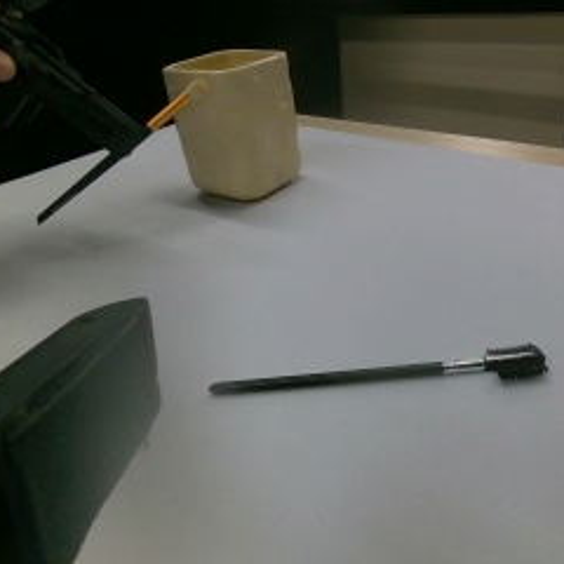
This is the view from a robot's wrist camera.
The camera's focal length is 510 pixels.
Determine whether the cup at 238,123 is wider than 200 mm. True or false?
False
